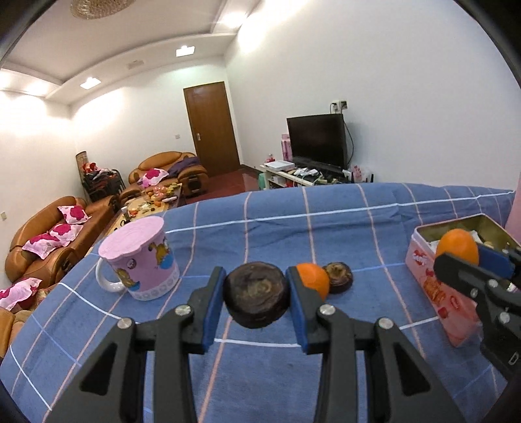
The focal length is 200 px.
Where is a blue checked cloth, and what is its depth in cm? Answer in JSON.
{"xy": [254, 376], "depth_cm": 12.8}
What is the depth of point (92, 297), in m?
0.216
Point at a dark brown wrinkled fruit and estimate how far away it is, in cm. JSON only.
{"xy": [256, 291], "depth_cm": 10.1}
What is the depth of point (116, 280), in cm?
25.1
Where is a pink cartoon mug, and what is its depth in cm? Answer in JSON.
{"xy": [138, 252], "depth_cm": 18.9}
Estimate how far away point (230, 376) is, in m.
0.129
